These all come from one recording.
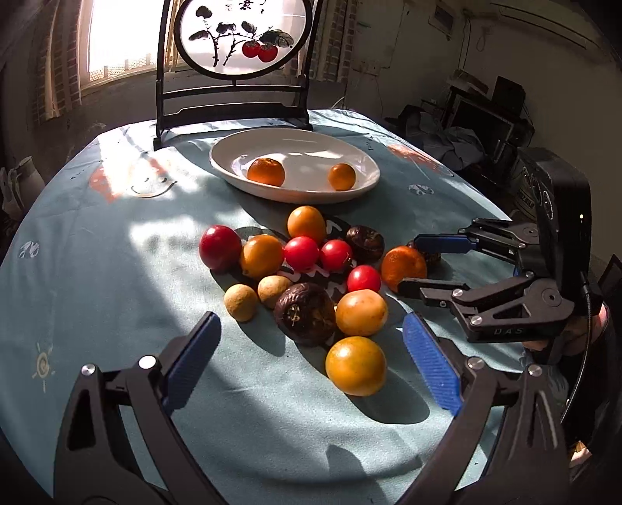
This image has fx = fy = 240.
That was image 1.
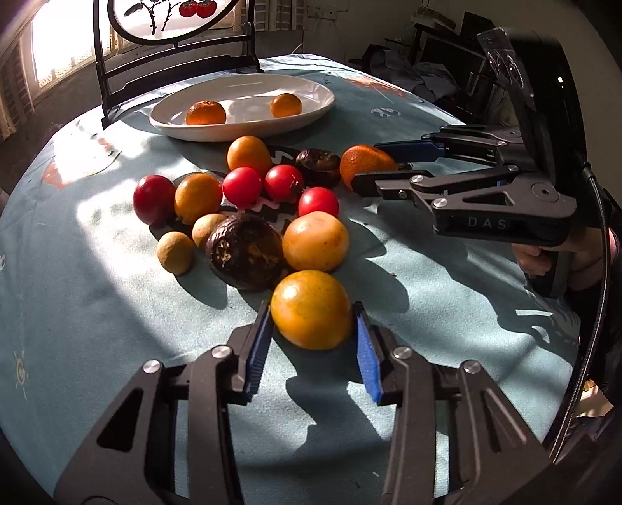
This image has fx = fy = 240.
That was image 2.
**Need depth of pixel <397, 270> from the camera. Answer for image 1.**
0.200 m

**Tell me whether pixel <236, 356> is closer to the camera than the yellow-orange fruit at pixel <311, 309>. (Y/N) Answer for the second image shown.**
Y

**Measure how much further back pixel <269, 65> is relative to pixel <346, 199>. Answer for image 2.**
0.314 m

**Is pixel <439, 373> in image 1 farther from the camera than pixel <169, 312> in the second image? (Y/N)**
N

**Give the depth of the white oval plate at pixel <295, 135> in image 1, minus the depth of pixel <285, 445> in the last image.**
0.343 m

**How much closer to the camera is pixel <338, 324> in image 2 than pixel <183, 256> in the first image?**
0.099 m

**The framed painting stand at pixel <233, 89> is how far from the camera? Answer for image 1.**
0.430 m

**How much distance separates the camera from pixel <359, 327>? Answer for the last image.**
0.103 m

